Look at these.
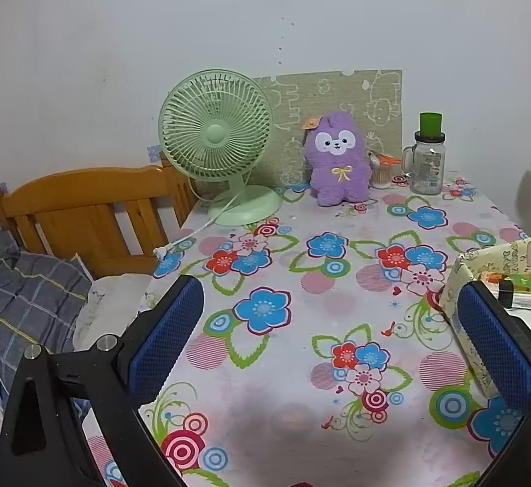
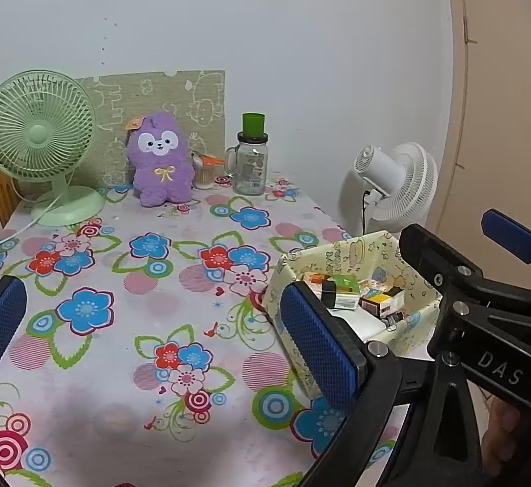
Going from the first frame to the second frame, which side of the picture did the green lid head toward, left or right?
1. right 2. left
2. left
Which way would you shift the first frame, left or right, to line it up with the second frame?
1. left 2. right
1. left
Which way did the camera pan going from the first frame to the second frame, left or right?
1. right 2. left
1. right
